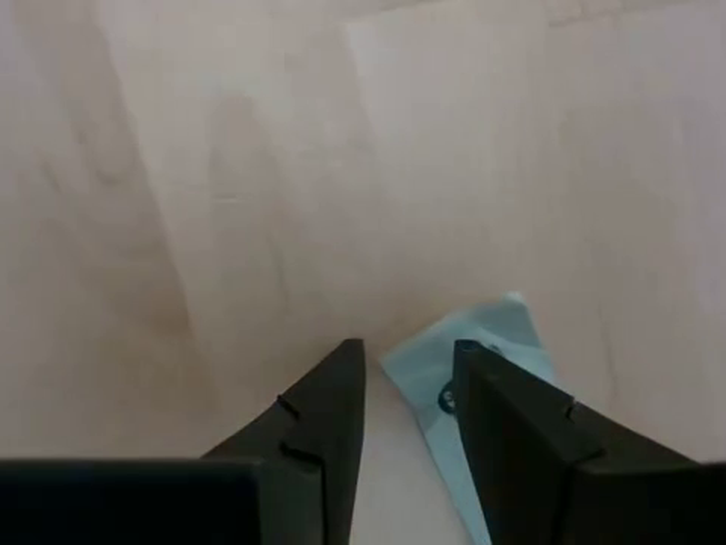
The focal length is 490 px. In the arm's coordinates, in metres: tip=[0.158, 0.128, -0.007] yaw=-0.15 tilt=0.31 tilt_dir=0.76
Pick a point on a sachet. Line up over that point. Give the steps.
Sachet: pixel (401, 368)
Where the gripper would land: (394, 346)
Offset right in the picture ≈ 0.002 m
Offset up in the picture ≈ -0.005 m
Picture right, in the arm's axes = (cos(yaw), sin(yaw)) = (cos(-0.15), sin(-0.15)) = (0.989, -0.149)
Picture up, in the arm's axes = (-sin(yaw), cos(yaw)) = (0.149, 0.989)
Move = offset right × picture right + offset up × picture up = 0.002 × (0.989, -0.149) + (-0.005) × (0.149, 0.989) = (0.001, -0.005) m
Target = tip + move = (0.158, 0.128) + (0.001, -0.005) = (0.159, 0.123) m
Distance to move = √(0.001² + (-0.005)²) = 0.005 m
Lined up to begin with (within 0.02 m)? 0.005 < 0.02, so yes
